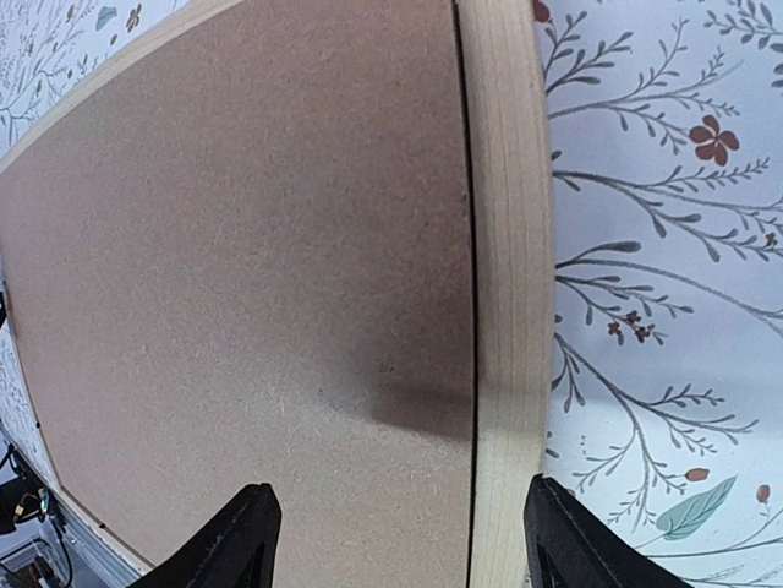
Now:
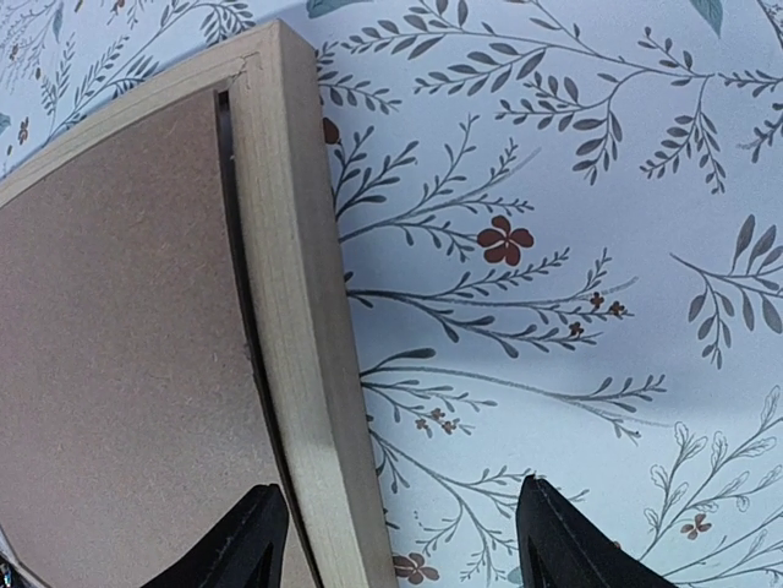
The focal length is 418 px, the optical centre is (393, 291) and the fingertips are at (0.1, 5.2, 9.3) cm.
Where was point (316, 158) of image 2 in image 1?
[532, 28]
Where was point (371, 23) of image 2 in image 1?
out of view
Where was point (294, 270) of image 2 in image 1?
[531, 120]
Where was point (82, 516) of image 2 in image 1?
[155, 433]
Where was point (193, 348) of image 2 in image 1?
[384, 204]
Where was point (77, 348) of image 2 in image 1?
[198, 219]
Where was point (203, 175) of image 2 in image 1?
[426, 10]
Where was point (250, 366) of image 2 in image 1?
[465, 225]
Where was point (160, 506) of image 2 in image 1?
[275, 418]
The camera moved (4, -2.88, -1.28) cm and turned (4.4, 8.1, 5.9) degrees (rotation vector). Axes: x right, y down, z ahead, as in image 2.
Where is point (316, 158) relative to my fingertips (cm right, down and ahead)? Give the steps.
Same point in image 1: (532, 28)
Lens distortion: too large to triangulate
Estimated depth ~ 11.5 cm
Right of the camera ~ -2.2 cm
Down from the camera ~ -3.8 cm
From the fingertips = (right, down, depth) - fingertips = (-2.2, -3.8, 11.5) - (0.1, 5.2, 9.3) = (-2.3, -9.0, 2.2) cm
Between the fingers? no
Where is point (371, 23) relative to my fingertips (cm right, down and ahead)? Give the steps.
Same point in image 1: out of view, so can't triangulate
Estimated depth ~ 11.5 cm
Right of the camera ~ -0.7 cm
Down from the camera ~ -8.6 cm
From the fingertips = (right, down, depth) - fingertips = (-0.7, -8.6, 11.5) - (0.1, 5.2, 9.3) = (-0.8, -13.8, 2.2) cm
Between the fingers? no
